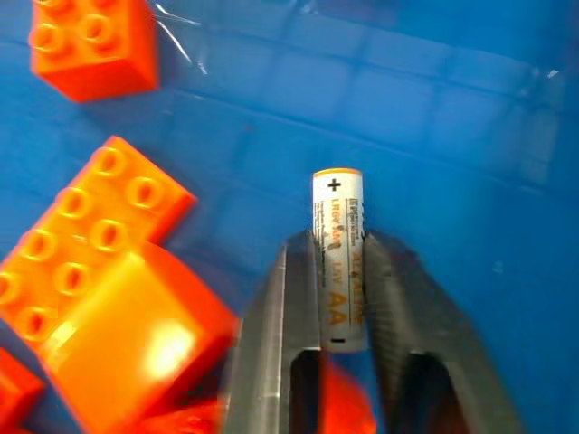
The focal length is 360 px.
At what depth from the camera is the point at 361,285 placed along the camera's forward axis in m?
0.09

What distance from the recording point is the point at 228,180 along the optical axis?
117mm

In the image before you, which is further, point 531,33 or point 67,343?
point 531,33

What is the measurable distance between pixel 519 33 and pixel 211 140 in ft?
0.37

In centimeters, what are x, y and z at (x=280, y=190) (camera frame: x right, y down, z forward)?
(-0.1, -0.8, 11.6)

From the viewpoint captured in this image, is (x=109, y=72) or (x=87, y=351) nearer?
(x=87, y=351)

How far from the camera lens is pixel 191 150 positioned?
0.12 metres

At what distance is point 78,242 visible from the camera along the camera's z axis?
0.10 m

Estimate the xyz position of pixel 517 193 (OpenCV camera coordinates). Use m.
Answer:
(0.072, -0.007, 0.109)

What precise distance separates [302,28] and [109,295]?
10.9 cm

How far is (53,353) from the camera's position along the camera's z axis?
0.09 meters

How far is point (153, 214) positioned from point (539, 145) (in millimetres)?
122

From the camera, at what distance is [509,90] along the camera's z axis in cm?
11.7

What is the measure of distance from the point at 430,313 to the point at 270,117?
0.272 ft

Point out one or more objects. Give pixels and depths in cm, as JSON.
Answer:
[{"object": "battery", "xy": [337, 257], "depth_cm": 9.3}]

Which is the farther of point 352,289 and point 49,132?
point 49,132

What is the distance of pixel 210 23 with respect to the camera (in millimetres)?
132

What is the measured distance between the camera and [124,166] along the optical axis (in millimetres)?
108
